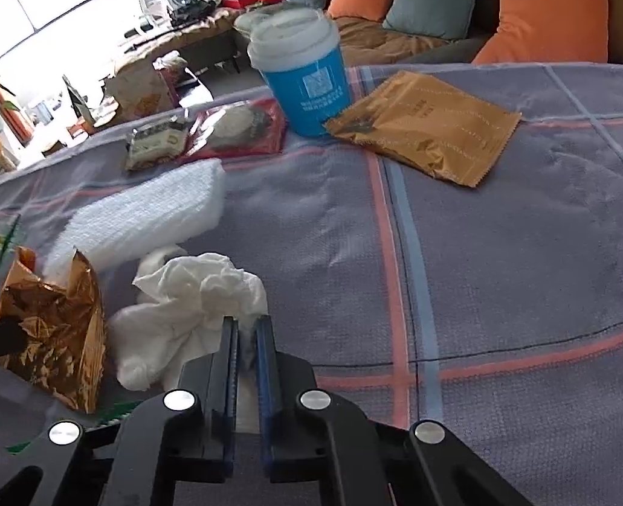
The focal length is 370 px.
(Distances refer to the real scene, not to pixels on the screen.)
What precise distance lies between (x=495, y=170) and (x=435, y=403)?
12.9 cm

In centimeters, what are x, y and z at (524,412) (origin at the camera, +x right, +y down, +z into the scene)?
(7.9, 5.7, 10.8)

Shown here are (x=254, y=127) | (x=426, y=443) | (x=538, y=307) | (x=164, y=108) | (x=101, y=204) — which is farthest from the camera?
(x=164, y=108)

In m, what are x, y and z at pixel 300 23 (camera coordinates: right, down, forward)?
(-0.001, -0.137, 0.193)

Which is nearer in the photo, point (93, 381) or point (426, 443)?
point (426, 443)

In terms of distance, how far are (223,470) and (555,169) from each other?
0.690ft

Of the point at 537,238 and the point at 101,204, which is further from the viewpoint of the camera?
the point at 101,204

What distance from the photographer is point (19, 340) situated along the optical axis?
147mm

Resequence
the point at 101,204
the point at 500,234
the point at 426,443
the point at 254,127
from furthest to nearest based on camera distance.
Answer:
1. the point at 254,127
2. the point at 101,204
3. the point at 500,234
4. the point at 426,443

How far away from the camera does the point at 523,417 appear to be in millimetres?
108

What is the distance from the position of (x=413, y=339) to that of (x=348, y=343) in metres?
0.03

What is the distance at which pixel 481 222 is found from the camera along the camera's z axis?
0.17 m

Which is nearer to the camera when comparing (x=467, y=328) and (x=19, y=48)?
(x=467, y=328)

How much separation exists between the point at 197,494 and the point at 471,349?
115mm

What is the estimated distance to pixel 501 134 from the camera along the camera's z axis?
195 mm

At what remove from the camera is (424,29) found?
1093 millimetres

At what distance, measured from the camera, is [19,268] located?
15.5 centimetres

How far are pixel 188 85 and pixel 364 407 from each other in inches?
53.66

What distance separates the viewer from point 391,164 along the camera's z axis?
8.12 inches

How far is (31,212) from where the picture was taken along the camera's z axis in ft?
0.90

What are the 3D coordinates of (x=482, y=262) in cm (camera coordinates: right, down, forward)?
(7.6, 0.5, 15.3)

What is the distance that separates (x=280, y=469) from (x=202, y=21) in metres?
2.60

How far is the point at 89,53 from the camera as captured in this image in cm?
350.2
